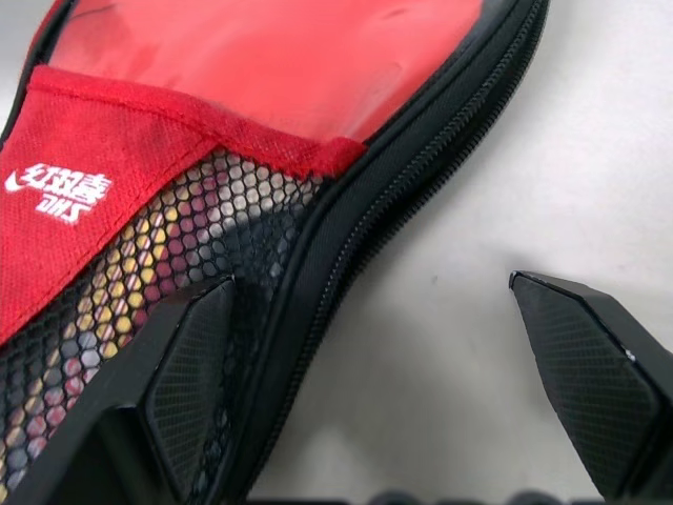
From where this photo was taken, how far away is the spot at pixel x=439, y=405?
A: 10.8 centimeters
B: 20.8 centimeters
A: 10.8 centimeters
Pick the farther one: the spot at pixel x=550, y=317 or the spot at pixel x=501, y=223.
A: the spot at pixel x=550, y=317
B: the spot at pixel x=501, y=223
B: the spot at pixel x=501, y=223
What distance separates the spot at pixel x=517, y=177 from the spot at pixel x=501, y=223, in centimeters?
1.6 centimeters
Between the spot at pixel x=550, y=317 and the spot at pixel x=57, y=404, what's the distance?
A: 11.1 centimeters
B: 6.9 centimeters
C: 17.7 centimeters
A: 11.1 centimeters
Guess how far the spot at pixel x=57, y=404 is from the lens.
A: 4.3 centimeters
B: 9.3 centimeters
B: 9.3 centimeters
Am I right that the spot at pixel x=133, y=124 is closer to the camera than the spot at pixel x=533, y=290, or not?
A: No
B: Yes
A: No
